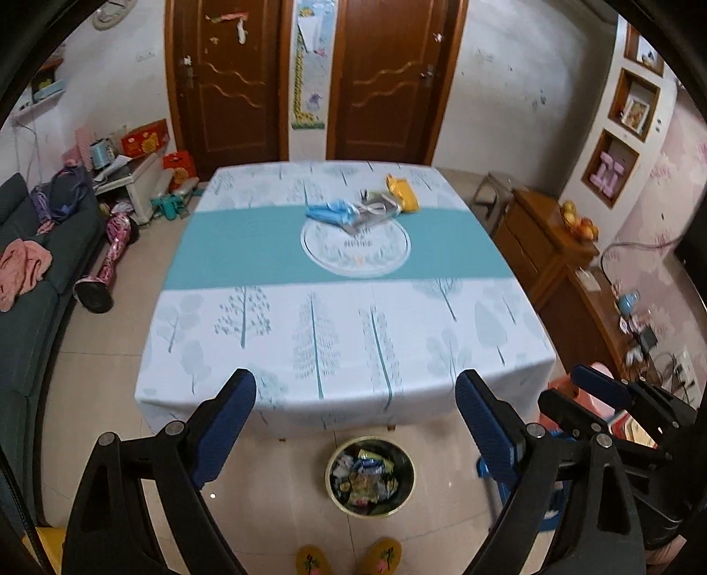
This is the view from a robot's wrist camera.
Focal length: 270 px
- farther from camera: the clothed table at (353,344) or the yellow packet at (402,193)?
- The yellow packet.
- farther from camera: the round bin at (370,477) or the point at (355,120)?
- The point at (355,120).
- farther from camera: the point at (469,111) or the blue crumpled wrapper at (329,211)?
- The point at (469,111).
- farther from camera: the point at (379,127) or the wooden cabinet at (553,260)?
- The point at (379,127).
- farther from camera: the point at (559,260) or the point at (217,360)?
- The point at (559,260).
- farther from camera: the point at (195,225) or the point at (324,143)?
- The point at (324,143).
- Report the point-to-point distance between the yellow packet at (402,193) and the wooden cabinet at (553,260). A rough figure will do. Write numbers in words.
- Nine hundred ninety millimetres.
